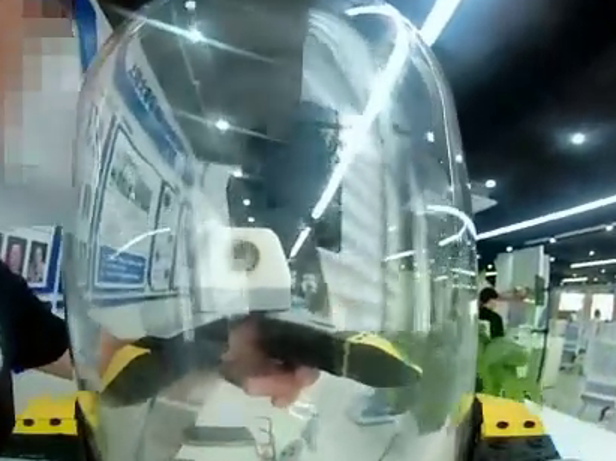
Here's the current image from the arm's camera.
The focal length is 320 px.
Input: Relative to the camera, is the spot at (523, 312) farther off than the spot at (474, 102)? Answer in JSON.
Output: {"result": true}
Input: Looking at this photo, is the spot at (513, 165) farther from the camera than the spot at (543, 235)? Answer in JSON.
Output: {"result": false}
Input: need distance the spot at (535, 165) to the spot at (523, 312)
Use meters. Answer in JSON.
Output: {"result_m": 1.9}
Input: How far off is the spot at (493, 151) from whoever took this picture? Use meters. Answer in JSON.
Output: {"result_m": 2.9}
